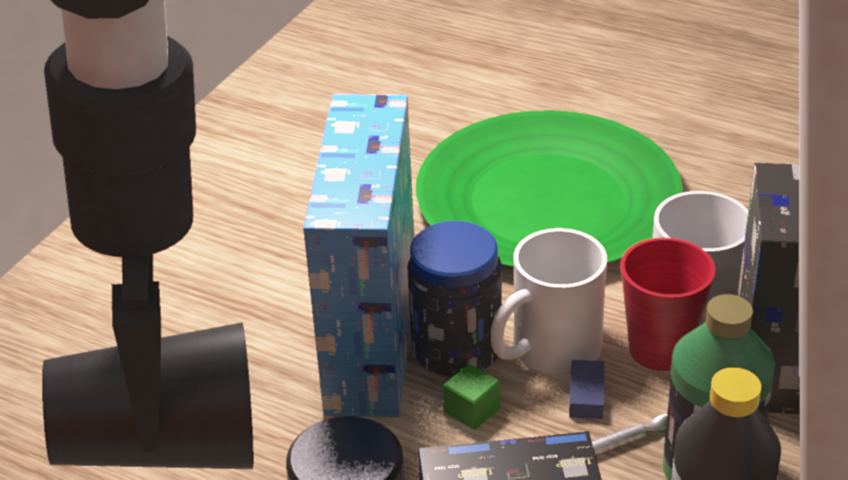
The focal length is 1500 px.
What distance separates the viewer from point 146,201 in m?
0.698

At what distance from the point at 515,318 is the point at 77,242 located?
0.417 metres

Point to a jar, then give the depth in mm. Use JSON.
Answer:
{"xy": [453, 296], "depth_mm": 1132}

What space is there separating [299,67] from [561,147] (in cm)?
30.9

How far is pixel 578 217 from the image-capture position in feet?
4.397

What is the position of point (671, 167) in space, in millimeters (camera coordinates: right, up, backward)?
(225, 66, -1367)

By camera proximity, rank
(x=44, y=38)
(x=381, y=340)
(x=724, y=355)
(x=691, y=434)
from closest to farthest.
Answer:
(x=691, y=434) < (x=724, y=355) < (x=381, y=340) < (x=44, y=38)

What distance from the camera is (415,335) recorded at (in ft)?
3.877

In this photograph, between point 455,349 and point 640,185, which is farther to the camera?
point 640,185

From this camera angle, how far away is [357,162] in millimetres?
1106

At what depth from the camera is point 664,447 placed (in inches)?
43.19

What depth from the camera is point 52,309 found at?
4.176ft

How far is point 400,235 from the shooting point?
113.8 cm

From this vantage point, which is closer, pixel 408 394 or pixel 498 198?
pixel 408 394

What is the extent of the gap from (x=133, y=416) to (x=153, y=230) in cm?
12.6

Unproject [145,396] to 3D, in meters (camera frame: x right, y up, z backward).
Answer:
(-0.138, -0.078, -0.744)

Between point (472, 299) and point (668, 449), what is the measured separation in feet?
0.601

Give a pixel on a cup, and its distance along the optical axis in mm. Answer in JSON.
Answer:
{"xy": [186, 406], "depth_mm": 788}

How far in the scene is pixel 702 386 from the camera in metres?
1.018
